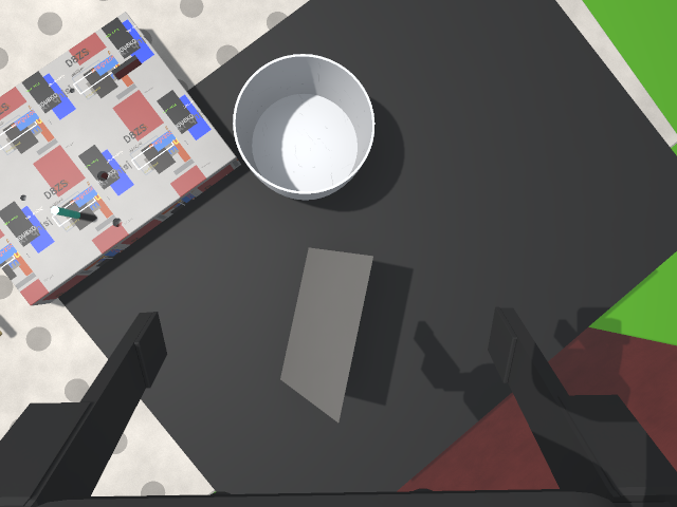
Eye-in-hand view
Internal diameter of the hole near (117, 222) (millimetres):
8
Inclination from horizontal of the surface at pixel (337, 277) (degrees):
62
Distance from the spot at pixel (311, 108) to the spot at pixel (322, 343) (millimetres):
211
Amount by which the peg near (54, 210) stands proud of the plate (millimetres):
32
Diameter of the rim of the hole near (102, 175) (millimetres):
8
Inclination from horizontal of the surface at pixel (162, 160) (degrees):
0
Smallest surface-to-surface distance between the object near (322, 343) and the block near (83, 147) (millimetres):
97
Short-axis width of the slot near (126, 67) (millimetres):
10
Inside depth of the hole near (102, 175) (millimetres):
16
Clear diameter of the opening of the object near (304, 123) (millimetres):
105
